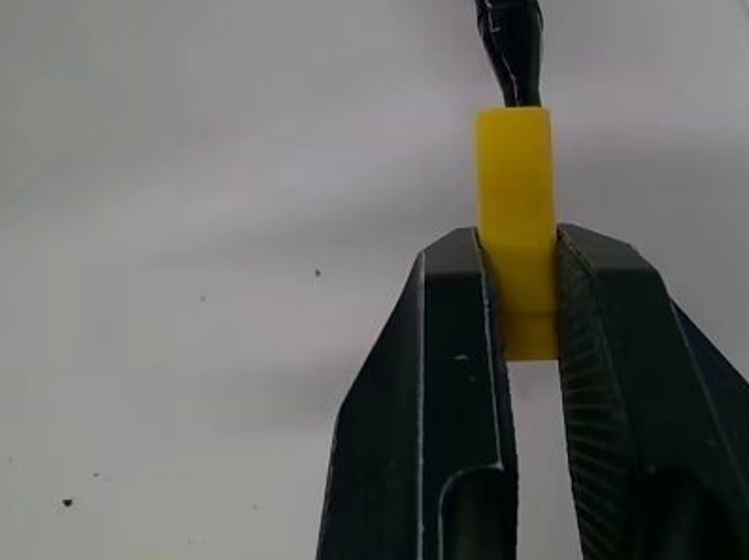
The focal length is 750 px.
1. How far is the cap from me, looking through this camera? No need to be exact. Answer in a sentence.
The camera sees the cap at a depth of 4 inches.
